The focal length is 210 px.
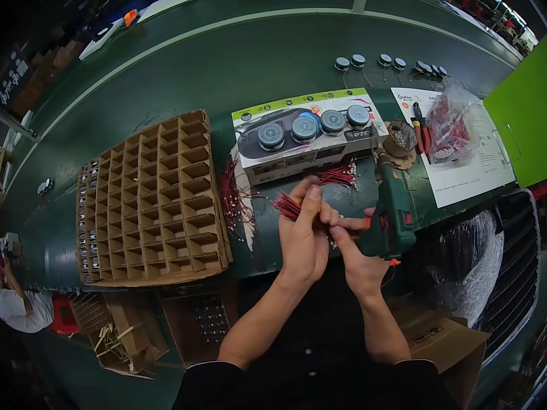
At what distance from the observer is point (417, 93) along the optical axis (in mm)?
474

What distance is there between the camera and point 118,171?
0.387m

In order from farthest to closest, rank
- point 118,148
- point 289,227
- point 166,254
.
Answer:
1. point 118,148
2. point 166,254
3. point 289,227

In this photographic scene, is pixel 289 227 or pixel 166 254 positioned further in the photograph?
pixel 166 254

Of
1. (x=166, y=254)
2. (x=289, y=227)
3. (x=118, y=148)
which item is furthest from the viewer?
(x=118, y=148)

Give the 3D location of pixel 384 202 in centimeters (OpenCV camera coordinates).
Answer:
(13.2, -0.3, 22.5)

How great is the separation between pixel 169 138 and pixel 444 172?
0.695m

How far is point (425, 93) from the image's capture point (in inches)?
18.78

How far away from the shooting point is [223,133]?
1.588 feet

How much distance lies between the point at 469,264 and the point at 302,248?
2.668ft

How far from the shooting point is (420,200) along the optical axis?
0.422 metres

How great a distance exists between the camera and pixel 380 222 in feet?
0.774

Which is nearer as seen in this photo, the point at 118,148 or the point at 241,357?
the point at 241,357

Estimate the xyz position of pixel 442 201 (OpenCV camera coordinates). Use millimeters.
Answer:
(440, -11, 415)

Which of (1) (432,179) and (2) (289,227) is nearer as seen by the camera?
(2) (289,227)

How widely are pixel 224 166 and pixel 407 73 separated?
67.2 cm

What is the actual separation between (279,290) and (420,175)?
439mm

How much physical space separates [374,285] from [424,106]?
554 millimetres

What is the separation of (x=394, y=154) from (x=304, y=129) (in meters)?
0.264

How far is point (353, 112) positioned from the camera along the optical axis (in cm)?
33.3

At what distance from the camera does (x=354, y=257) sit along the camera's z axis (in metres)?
0.269

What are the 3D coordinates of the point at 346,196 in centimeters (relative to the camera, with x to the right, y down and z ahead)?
(16.0, -2.0, 43.9)

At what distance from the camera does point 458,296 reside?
51.1 cm
